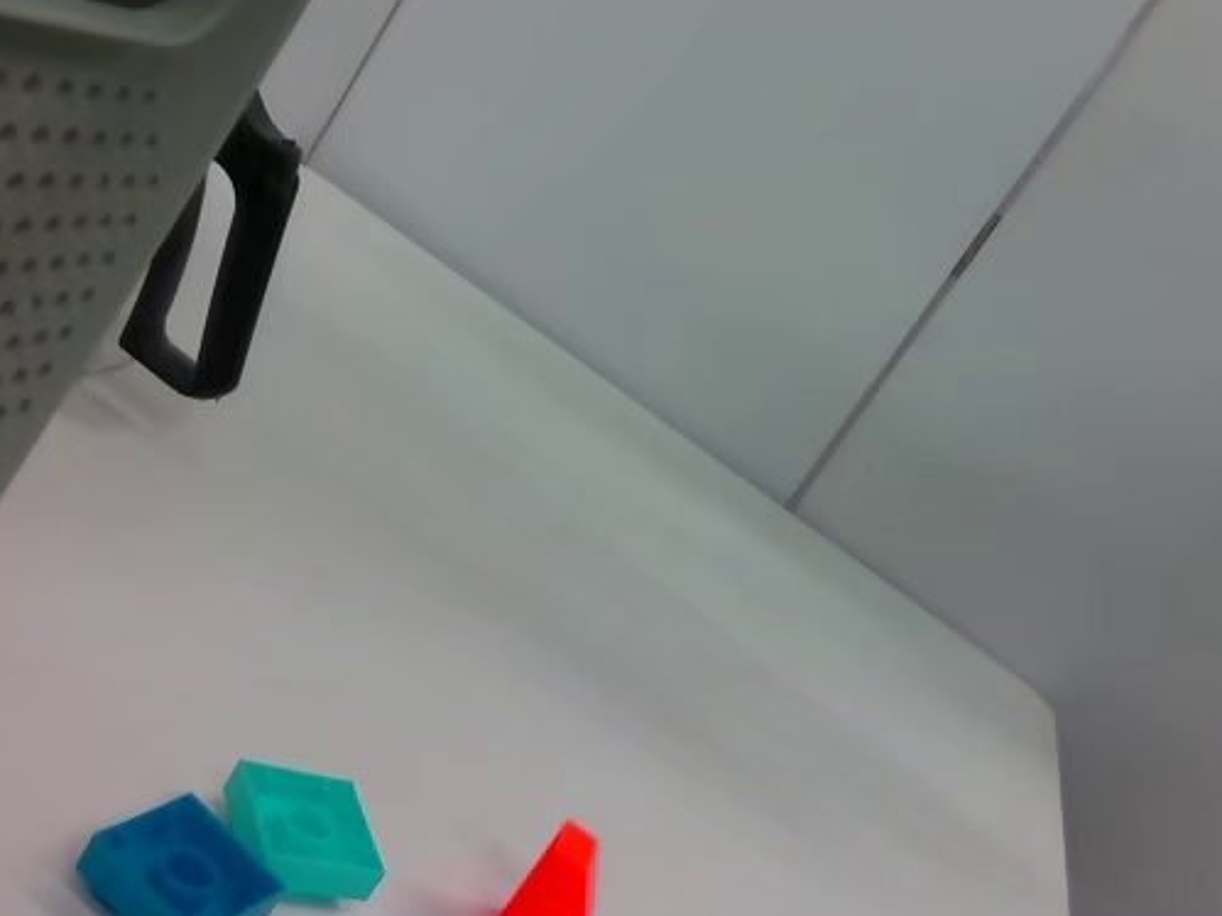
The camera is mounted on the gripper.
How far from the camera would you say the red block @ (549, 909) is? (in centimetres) 36.5
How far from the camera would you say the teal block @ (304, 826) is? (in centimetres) 34.8
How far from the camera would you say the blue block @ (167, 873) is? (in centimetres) 31.0
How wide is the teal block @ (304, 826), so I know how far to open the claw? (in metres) 0.035
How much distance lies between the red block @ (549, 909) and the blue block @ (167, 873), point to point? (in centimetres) 9.8
